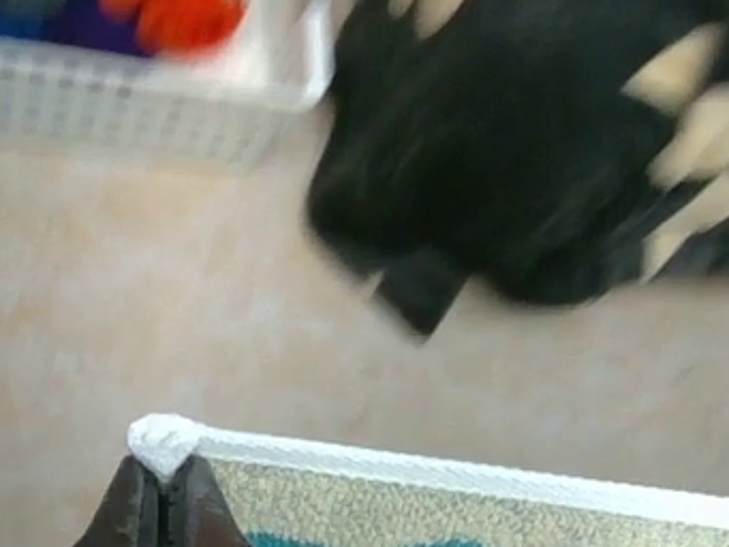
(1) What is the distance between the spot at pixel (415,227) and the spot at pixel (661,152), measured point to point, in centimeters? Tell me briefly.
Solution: Looks like 12.5 cm.
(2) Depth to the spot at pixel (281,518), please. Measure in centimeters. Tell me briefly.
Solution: About 15.6 cm from the camera.
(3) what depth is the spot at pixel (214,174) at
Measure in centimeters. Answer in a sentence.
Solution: It's roughly 54.0 cm from the lens.
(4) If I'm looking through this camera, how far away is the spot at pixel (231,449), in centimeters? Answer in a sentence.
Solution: Its depth is about 14.9 cm.
